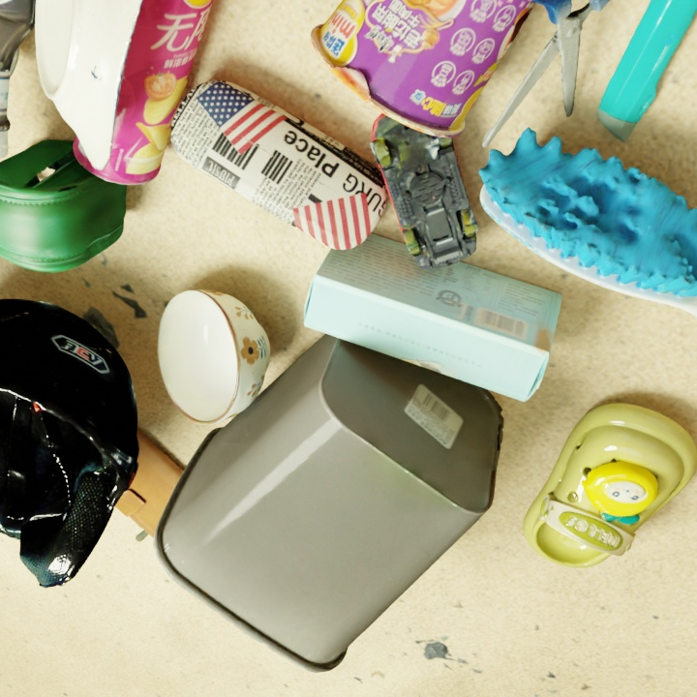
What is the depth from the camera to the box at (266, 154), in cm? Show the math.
Edge pixels: (181, 103), (378, 221)
True size across the line of sight ≈ 16.1 cm
Apparent size = √((378 − 181)² + (221 − 103)²) = 230 px
Focal length ≈ 890 px
Distance from the camera = focal length × true size / apparent size = 890 × 16.1 / 230 = 62.3 cm
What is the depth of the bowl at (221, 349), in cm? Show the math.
Edge pixels: (214, 291), (214, 424)
True size across the line of sight ≈ 11.3 cm
Apparent size = 424 − 291 = 133 px
Distance from the camera = focal length × true size / apparent size = 890 × 11.3 / 133 = 75.6 cm
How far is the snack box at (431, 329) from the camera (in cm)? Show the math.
Edge pixels: (314, 277), (549, 356)
True size across the line of sight ≈ 18.2 cm
Apparent size = √((549 − 314)² + (356 − 277)²) = 248 px
Distance from the camera = focal length × true size / apparent size = 890 × 18.2 / 248 = 65.3 cm
